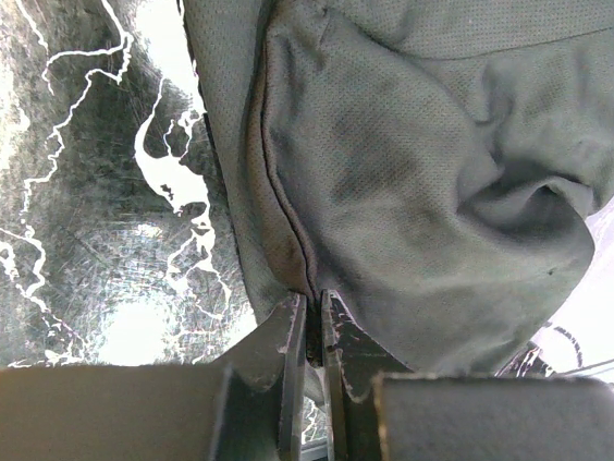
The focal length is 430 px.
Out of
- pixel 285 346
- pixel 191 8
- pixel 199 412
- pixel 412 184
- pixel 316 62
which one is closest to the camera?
pixel 199 412

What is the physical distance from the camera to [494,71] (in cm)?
17.7

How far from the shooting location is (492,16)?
158 millimetres

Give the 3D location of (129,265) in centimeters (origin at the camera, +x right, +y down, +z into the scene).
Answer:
(-6.3, 1.3, 15.3)

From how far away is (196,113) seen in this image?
13.7 cm

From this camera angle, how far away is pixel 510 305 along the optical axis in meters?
0.240

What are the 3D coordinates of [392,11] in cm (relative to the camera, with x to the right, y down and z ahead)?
(2.9, -7.3, 14.2)

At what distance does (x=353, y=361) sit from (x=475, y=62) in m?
0.140

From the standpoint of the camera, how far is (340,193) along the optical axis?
165 millimetres

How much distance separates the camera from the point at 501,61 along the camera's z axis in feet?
0.576

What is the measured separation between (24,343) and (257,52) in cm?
12.8

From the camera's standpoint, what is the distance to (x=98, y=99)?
0.401 ft

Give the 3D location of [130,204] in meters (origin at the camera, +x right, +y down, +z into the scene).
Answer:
(-0.058, -0.009, 0.142)

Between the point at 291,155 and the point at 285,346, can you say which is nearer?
the point at 285,346

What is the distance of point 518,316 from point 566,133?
0.108 m

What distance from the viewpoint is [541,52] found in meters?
0.181

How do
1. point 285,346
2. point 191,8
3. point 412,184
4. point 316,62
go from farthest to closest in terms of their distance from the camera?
point 412,184 > point 316,62 > point 191,8 > point 285,346

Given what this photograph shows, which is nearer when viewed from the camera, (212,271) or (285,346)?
(285,346)

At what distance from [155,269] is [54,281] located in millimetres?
32

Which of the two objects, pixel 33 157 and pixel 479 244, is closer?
pixel 33 157

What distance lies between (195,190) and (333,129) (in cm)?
5.4

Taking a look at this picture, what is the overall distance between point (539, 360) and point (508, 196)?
0.269 meters

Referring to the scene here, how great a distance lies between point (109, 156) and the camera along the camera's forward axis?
131mm
